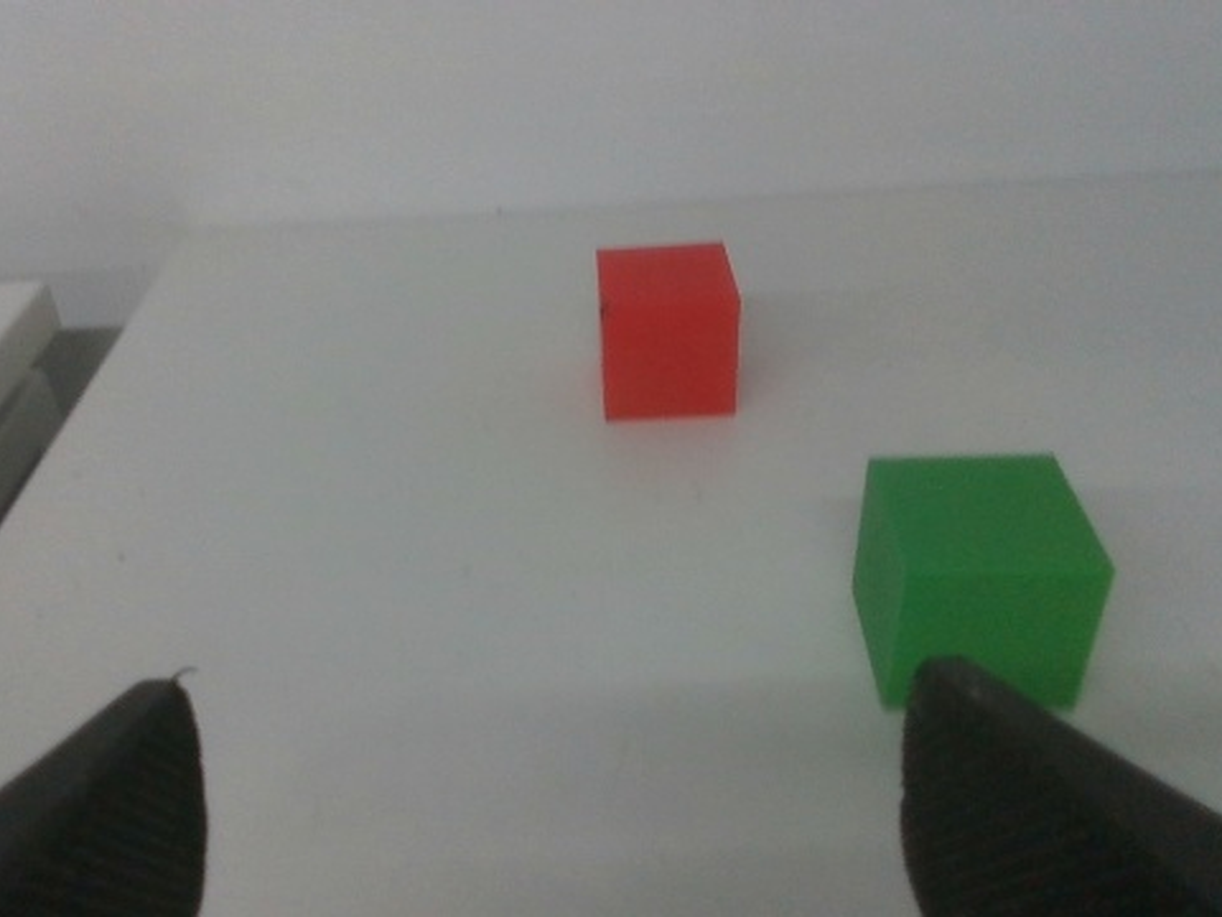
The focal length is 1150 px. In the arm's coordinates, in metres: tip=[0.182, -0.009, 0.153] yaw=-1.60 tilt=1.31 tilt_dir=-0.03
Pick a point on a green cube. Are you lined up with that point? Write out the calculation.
Green cube: at (983, 574)
Spot straight below the gripper: below the image
Gap right in the image ≈ 0.111 m
Gap up in the image ≈ 0.135 m
Image right, in the arm's axes = (cos(yaw), sin(yaw)) = (cos(-1.60), sin(-1.60)) = (-0.029, -1.000)
Image up, in the arm's axes = (-sin(yaw), cos(yaw)) = (1.000, -0.029)
Move = gap right × image right + gap up × image up = 0.111 × (-0.029, -1.000) + 0.135 × (1.000, -0.029) = (0.132, -0.115) m
New position = tip + move = (0.182, -0.009) + (0.132, -0.115) = (0.314, -0.124) m
Length of the move = √(0.132² + (-0.115)²) = 0.175 m
Lined up (within 0.02 m)? 0.175 ≥ 0.02, so no
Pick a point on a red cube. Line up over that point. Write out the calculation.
Red cube: at (668, 324)
Spot straight below the gripper: below the image
Gap right in the image ≈ 0.053 m
Gap up in the image ≈ 0.288 m
Image right, in the arm's axes = (cos(yaw), sin(yaw)) = (cos(-1.60), sin(-1.60)) = (-0.029, -1.000)
Image up, in the arm's axes = (-sin(yaw), cos(yaw)) = (1.000, -0.029)
Move = gap right × image right + gap up × image up = 0.053 × (-0.029, -1.000) + 0.288 × (1.000, -0.029) = (0.286, -0.061) m
New position = tip + move = (0.182, -0.009) + (0.286, -0.061) = (0.468, -0.070) m
Length of the move = √(0.286² + (-0.061)²) = 0.292 m
Lined up to begin with (within 0.02 m)? 0.292 ≥ 0.02, so no
